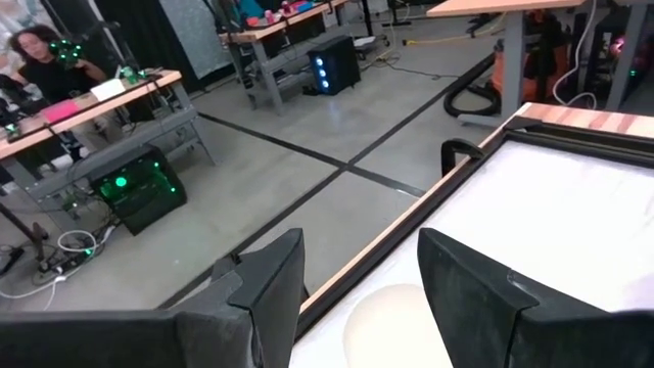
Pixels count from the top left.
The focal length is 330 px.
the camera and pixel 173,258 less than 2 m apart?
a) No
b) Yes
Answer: b) Yes
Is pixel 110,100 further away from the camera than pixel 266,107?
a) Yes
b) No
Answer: b) No
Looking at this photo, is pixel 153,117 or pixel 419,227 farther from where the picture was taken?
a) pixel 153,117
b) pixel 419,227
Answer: a) pixel 153,117
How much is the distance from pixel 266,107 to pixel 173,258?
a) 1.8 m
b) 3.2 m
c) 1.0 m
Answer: a) 1.8 m
